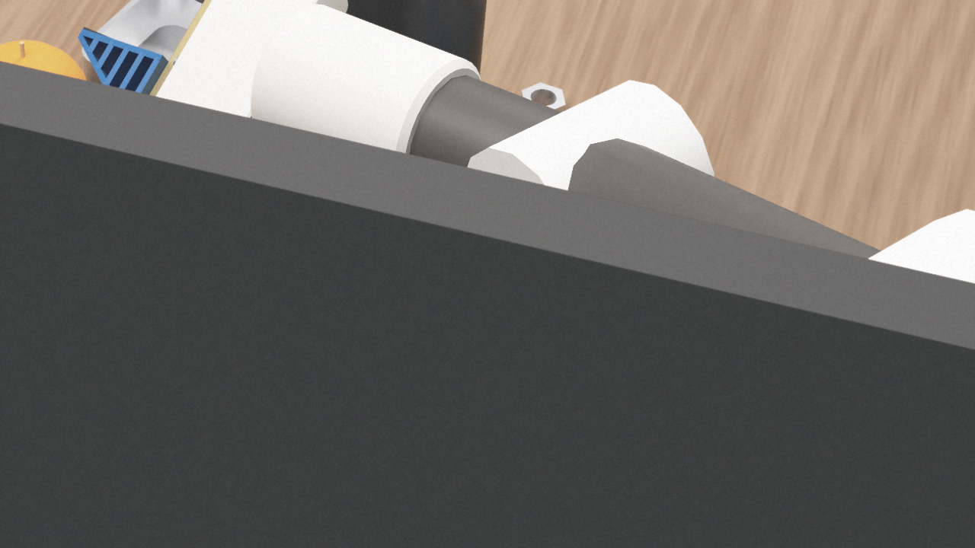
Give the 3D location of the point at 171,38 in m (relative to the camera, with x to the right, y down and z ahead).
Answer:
(-0.201, -0.150, 1.450)

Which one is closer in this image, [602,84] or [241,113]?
[241,113]

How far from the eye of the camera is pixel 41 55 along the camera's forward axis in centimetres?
132.4

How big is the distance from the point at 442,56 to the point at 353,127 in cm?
4.7

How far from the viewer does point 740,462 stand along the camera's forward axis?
1.642 feet

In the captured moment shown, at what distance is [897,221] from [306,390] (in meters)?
0.906

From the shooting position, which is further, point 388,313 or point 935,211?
point 935,211

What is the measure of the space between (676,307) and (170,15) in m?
1.024

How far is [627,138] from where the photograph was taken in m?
0.891

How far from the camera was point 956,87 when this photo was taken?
4.852 feet

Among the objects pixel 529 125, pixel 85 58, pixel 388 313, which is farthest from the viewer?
pixel 85 58

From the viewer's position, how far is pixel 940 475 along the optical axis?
0.487 meters

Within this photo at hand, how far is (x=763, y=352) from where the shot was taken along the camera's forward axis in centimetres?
47.7

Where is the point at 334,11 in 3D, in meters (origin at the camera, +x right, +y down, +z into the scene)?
(-0.065, -0.112, 0.964)

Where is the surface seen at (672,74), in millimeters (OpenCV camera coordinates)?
(120, -128, 1466)

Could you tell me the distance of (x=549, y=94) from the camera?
1425 mm

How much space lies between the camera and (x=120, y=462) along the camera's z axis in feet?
1.825

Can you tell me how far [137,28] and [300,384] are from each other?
94.6 cm

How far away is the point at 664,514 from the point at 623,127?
39.2 cm

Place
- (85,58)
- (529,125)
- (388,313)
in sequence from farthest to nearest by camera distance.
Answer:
(85,58)
(529,125)
(388,313)

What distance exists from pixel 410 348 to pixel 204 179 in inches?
2.36

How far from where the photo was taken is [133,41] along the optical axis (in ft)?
4.703
